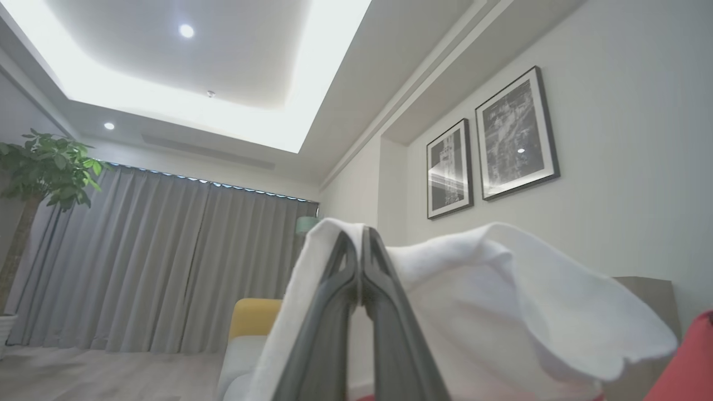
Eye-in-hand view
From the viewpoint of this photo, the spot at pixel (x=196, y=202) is 351 centimetres away.
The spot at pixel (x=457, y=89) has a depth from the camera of 182 centimetres.
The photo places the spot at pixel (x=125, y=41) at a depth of 208 centimetres.
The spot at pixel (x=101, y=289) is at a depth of 290 centimetres.
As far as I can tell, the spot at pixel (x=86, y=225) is 298 centimetres from the camera.
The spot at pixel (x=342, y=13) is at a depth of 172 centimetres.
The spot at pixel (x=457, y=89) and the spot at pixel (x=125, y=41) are 260 centimetres apart.
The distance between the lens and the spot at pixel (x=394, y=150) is 248 centimetres.
